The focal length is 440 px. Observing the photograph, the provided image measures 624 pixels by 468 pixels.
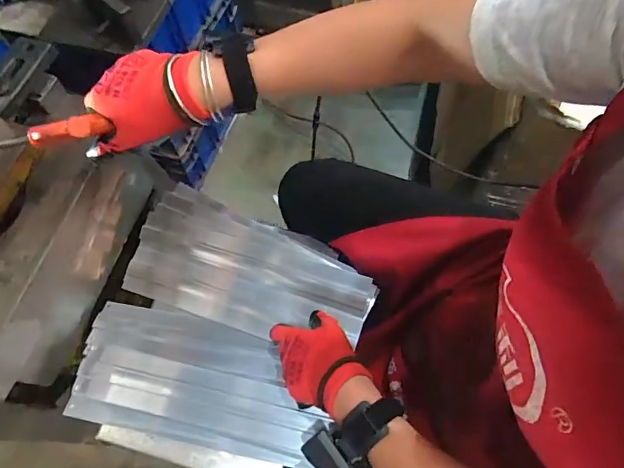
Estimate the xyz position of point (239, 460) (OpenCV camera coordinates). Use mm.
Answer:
(-83, 260, 503)

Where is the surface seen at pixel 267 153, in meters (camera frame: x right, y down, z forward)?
(-0.129, -0.234, 1.278)

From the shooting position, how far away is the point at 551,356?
0.875 feet

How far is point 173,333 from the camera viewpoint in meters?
0.568

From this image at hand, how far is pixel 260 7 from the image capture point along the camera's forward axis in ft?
4.556

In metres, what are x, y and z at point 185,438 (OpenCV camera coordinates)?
(-0.147, 0.238, 0.509)

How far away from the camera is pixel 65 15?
0.815m

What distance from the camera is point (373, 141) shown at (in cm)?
128.4

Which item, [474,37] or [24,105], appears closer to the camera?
[474,37]

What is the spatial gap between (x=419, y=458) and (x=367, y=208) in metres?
0.331

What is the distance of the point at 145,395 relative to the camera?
524 millimetres

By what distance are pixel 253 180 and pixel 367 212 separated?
73.5 cm

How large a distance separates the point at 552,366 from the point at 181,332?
1.440 ft

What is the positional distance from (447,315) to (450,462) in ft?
0.551

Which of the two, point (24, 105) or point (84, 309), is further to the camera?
point (84, 309)

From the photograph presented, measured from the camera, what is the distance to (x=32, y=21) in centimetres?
80.9

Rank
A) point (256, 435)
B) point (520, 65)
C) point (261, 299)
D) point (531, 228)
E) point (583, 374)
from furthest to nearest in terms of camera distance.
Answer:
point (261, 299) → point (256, 435) → point (520, 65) → point (531, 228) → point (583, 374)

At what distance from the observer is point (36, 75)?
1.725 feet

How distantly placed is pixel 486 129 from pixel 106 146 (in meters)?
0.728

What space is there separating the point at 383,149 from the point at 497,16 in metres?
1.009

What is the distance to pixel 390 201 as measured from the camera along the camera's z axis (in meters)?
0.603

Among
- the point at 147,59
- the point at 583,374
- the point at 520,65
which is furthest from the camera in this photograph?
the point at 147,59

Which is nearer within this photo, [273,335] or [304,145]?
[273,335]
